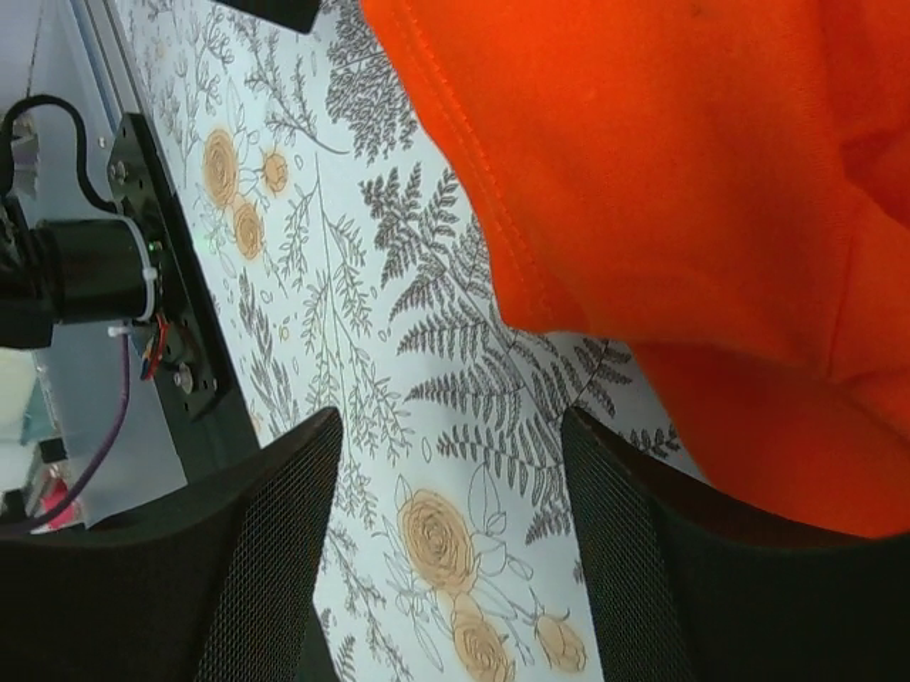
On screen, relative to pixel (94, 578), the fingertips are higher.
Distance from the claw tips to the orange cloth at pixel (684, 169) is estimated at 3.2 inches.
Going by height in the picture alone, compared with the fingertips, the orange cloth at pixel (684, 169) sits higher.
